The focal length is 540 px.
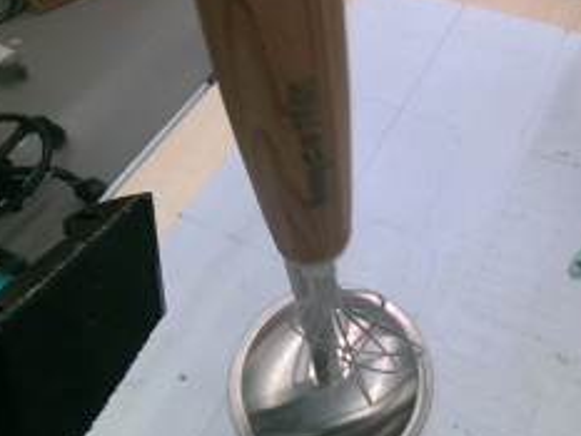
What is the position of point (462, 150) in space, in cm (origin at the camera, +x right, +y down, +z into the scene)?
(16.5, -6.4, 50.2)

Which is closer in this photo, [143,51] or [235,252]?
[235,252]

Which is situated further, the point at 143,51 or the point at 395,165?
the point at 143,51

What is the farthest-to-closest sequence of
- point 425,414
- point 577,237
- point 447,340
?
point 577,237
point 447,340
point 425,414

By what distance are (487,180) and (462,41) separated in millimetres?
197

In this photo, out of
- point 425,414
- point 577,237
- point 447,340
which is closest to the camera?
point 425,414

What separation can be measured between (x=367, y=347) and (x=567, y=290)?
0.17 meters

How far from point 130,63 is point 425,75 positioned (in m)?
1.25

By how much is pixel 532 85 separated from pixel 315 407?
0.39 metres

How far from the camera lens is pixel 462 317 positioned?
1.361 ft

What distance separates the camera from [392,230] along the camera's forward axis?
0.47 metres

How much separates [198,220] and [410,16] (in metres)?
0.35

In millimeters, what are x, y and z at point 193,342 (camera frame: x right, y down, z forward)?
(-74, 96, 437)

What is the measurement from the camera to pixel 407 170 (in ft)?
1.63

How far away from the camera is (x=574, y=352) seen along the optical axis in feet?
1.27

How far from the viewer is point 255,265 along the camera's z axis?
18.36 inches

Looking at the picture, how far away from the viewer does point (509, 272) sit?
1.404 ft

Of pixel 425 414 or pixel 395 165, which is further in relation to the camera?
pixel 395 165

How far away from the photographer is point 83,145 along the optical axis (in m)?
1.46

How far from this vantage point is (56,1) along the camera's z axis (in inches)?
70.65

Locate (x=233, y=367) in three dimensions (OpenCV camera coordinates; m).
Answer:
(-0.041, 0.111, 0.417)

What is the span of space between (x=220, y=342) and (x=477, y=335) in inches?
7.79

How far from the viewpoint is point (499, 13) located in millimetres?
601
